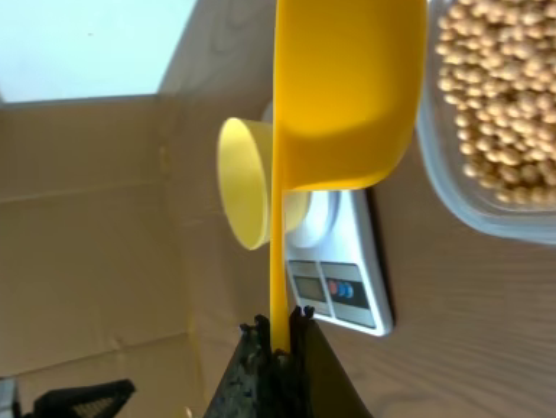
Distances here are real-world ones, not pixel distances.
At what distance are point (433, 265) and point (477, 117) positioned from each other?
153 millimetres

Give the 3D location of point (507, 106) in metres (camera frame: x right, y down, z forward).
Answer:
(0.092, -0.041, 0.188)

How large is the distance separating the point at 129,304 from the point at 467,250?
3.180ft

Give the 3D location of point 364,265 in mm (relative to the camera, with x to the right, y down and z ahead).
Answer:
(68, 44, 373)

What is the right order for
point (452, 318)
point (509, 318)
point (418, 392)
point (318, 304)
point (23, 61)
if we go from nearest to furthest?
point (509, 318) → point (452, 318) → point (418, 392) → point (318, 304) → point (23, 61)

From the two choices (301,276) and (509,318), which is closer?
(509,318)

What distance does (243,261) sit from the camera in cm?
71.5

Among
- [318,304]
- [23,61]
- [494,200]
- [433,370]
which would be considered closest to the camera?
[494,200]

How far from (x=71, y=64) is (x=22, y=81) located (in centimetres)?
13.4

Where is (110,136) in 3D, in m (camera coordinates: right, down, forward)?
(-0.409, -0.177, 1.128)

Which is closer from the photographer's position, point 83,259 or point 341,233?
point 341,233

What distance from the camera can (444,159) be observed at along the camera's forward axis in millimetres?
208

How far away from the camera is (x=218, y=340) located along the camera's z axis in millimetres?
935

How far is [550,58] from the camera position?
0.562 ft

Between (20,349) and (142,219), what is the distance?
0.388m

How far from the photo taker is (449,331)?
32.5 centimetres

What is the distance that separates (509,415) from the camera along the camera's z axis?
0.289m

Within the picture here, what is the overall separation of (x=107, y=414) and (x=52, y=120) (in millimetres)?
832

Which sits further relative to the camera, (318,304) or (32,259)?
(32,259)

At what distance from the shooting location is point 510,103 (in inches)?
7.35

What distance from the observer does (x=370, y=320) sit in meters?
0.385

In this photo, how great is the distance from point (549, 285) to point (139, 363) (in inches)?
41.22

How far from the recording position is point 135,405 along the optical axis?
3.658 ft
